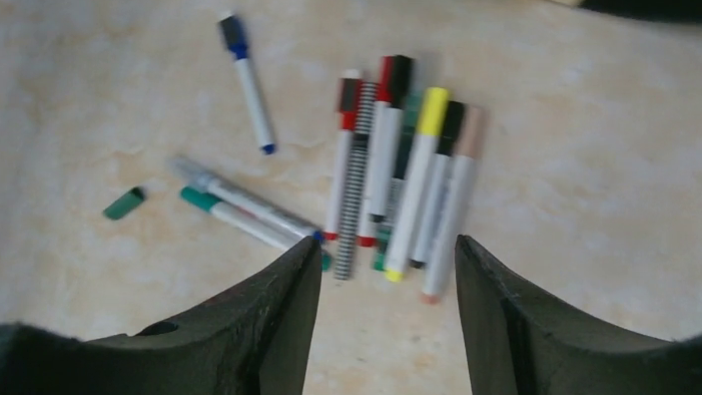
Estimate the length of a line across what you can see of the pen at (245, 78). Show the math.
True size ≈ 10.7 cm
Opposite edges: (227, 13), (267, 154)
Size in pixels = sqrt((267 - 227)^2 + (154 - 13)^2) = 147 px
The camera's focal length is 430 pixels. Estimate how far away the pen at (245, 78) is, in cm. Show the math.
Distance = focal length * true size / size in pixels = 430 * 10.7 / 147 = 31.3 cm
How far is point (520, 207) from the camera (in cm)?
26.0
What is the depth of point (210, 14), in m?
0.324
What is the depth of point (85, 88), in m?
0.347
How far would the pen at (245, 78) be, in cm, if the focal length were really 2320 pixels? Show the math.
Distance = focal length * true size / size in pixels = 2320 * 10.7 / 147 = 168.9 cm
